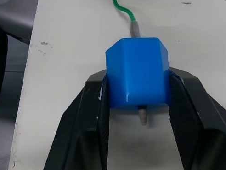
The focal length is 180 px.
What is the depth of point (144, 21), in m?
0.12
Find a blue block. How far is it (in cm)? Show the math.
Location: (138, 75)
Opposite edges: (135, 38), (140, 105)
Apparent size = √((140 − 135)² + (105 − 38)²) = 67 px
True size ≈ 3.0 cm
Depth = focal length × true size ÷ apparent size = 180 × 3.0 ÷ 67 = 8.1 cm
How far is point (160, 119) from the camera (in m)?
0.09
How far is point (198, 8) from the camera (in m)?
0.12
